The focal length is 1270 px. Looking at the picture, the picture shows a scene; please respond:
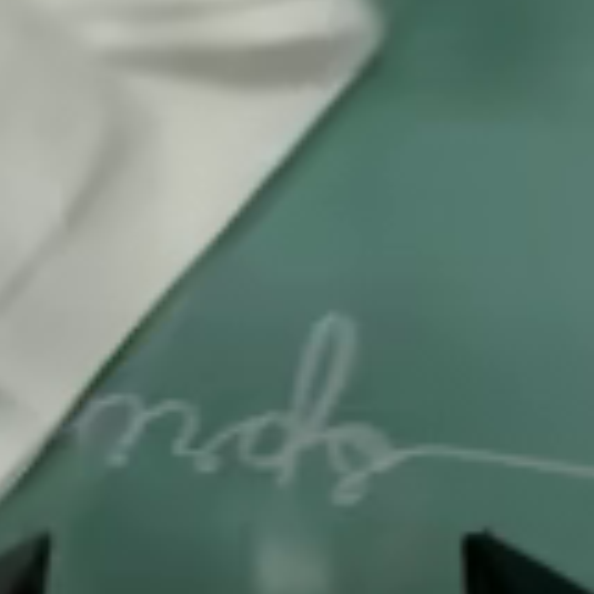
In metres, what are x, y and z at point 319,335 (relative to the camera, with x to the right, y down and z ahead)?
(0.004, 0.007, 0.232)

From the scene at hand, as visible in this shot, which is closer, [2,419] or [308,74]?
[308,74]

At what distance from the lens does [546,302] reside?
21.1 cm

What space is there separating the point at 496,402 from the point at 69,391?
89 millimetres

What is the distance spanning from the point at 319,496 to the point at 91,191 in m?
0.077

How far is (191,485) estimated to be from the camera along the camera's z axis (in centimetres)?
26.7

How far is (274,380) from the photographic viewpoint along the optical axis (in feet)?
0.793

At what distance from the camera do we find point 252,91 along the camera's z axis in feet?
0.676

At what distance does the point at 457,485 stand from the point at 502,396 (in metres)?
0.025

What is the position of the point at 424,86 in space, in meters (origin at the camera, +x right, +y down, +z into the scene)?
(0.019, -0.032, 0.196)

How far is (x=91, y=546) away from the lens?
0.290m

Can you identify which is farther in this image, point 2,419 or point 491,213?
point 2,419

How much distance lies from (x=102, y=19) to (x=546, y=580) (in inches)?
4.39

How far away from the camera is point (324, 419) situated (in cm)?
24.3

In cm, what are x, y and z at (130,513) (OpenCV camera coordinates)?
(-3.7, 4.8, 27.9)

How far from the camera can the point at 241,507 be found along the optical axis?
26.6cm

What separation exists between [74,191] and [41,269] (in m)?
0.021

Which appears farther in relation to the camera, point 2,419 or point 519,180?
point 2,419

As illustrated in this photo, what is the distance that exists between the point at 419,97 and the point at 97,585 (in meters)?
0.156

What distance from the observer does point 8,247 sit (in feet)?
0.798

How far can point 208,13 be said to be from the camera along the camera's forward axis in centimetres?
20.0
